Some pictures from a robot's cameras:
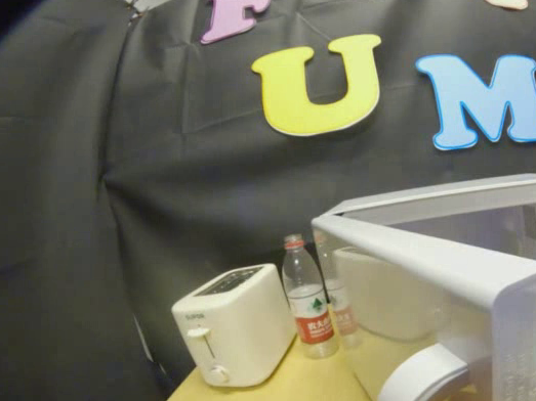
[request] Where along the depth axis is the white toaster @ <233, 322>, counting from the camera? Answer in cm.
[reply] About 48.0 cm.
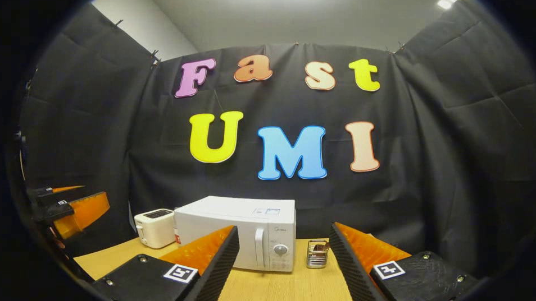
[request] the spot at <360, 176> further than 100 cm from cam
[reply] No.
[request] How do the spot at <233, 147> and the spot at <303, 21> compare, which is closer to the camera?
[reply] The spot at <233, 147>.
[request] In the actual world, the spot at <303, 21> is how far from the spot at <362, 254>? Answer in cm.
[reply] About 245.4 cm.
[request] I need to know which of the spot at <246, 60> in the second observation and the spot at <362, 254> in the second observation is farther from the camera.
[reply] The spot at <246, 60> in the second observation.
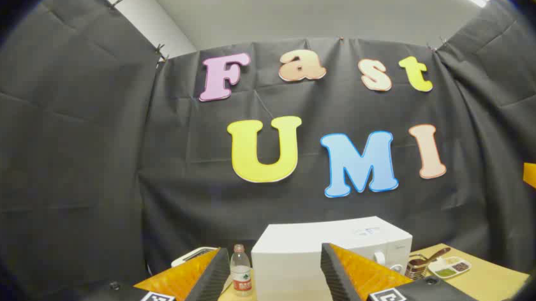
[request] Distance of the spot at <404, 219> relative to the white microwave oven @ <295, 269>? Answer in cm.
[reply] About 64.4 cm.
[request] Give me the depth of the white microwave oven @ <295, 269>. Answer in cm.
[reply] About 43.4 cm.
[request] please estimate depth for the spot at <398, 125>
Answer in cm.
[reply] About 89.6 cm.
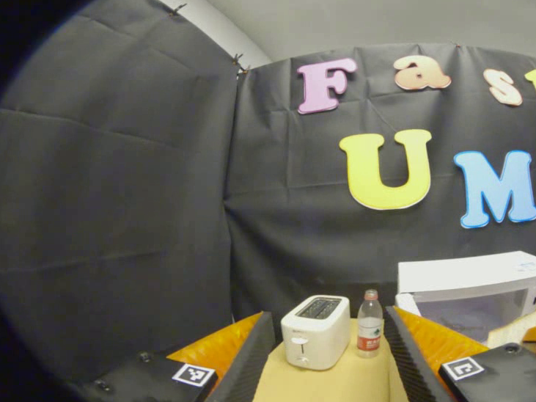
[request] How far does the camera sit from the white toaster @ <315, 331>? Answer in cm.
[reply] About 44.6 cm.
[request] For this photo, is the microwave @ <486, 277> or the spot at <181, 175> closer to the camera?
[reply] The microwave @ <486, 277>.
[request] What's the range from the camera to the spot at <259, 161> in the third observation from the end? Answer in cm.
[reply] About 92.4 cm.
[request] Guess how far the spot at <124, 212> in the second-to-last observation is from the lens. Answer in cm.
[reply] About 76.6 cm.
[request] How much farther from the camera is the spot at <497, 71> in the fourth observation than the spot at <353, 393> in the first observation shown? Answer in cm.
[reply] 16.2 cm.
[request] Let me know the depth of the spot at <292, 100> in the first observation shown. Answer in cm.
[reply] About 83.6 cm.
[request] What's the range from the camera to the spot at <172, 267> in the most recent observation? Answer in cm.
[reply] About 74.7 cm.
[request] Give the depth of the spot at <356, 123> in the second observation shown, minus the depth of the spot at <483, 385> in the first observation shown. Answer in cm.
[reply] 80.6 cm.
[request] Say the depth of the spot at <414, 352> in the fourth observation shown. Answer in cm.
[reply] About 6.9 cm.
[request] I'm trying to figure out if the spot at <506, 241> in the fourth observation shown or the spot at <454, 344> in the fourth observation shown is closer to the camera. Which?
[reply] The spot at <454, 344> in the fourth observation shown.
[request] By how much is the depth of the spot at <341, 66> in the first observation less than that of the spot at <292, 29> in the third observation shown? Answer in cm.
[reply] 129.4 cm.
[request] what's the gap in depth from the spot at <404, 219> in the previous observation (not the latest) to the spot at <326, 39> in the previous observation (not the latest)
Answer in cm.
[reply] About 38.2 cm.
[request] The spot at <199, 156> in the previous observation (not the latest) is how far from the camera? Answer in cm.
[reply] About 94.3 cm.
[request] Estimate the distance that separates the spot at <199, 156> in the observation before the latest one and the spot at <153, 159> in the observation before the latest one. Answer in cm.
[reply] About 26.9 cm.
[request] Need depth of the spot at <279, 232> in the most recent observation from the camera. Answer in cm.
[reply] About 89.6 cm.
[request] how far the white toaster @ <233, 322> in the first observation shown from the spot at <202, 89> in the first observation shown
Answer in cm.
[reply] About 73.8 cm.
